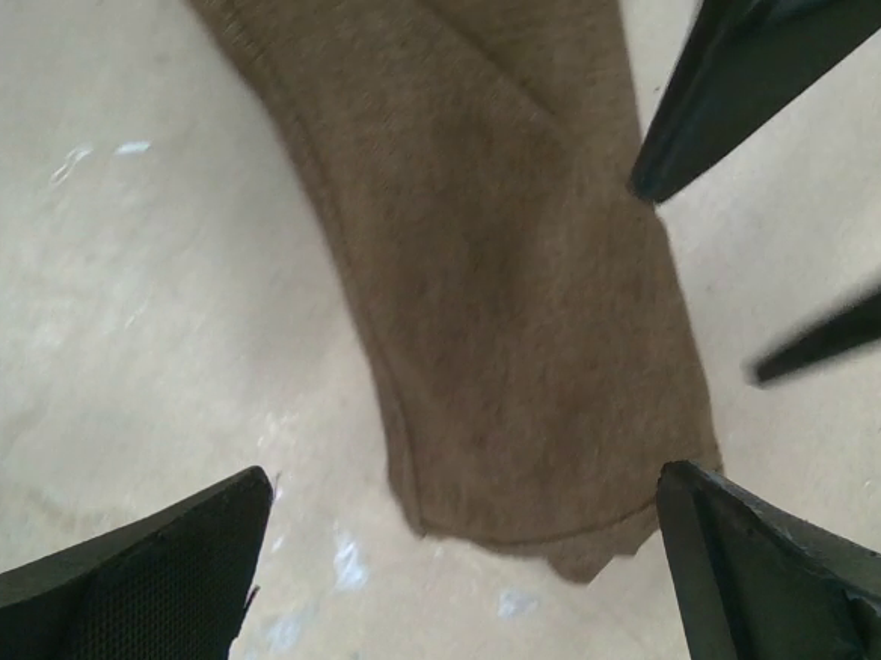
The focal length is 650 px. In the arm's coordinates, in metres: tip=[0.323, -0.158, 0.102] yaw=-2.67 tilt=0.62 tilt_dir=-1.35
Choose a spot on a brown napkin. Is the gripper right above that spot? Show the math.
Brown napkin: pixel (451, 104)
Going straight down, the gripper lands at: (440, 381)
Gap right in the image ≈ 0.005 m
Gap up in the image ≈ 0.094 m
Image right, in the arm's axes = (cos(yaw), sin(yaw)) = (cos(-2.67), sin(-2.67)) = (-0.891, -0.454)
Image up, in the arm's axes = (-sin(yaw), cos(yaw)) = (0.454, -0.891)
Move = gap right × image right + gap up × image up = 0.005 × (-0.891, -0.454) + 0.094 × (0.454, -0.891) = (0.038, -0.086) m
New position = tip + move = (0.323, -0.158) + (0.038, -0.086) = (0.361, -0.244) m
Distance to move = √(0.038² + (-0.086)²) = 0.094 m
Lined up (within 0.02 m)? 0.094 ≥ 0.02, so no
